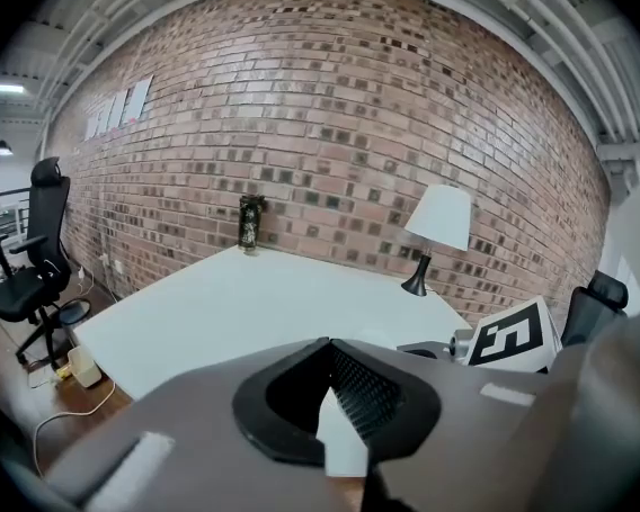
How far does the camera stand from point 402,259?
25.47 inches

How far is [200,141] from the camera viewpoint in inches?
22.74

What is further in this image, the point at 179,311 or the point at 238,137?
the point at 238,137

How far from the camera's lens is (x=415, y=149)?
20.80 inches

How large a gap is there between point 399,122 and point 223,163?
0.71 metres

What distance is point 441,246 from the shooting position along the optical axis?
61.7cm

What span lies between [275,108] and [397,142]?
0.48m

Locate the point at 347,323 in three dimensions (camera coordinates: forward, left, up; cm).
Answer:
(33.5, -5.6, -14.1)

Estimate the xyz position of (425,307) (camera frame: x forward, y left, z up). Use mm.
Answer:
(455, -322, -160)

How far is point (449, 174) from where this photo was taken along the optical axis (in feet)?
1.76

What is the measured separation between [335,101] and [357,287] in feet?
2.24

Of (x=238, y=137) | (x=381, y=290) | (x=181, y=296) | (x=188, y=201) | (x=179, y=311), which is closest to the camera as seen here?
(x=179, y=311)

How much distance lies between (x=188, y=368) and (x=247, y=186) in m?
0.63

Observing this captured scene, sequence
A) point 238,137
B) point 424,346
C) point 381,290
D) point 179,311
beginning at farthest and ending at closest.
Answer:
1. point 238,137
2. point 381,290
3. point 179,311
4. point 424,346

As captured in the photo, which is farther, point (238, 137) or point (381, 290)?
point (238, 137)

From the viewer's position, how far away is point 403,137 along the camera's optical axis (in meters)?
0.52

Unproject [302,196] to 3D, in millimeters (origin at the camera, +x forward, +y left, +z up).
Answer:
(616, 66, 224)

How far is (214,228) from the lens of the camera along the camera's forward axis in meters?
0.68

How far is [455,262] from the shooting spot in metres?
0.63

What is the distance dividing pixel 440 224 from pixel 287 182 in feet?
1.75

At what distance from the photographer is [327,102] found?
0.51 m

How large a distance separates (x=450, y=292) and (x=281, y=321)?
0.77 metres

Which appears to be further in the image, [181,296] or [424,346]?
[181,296]
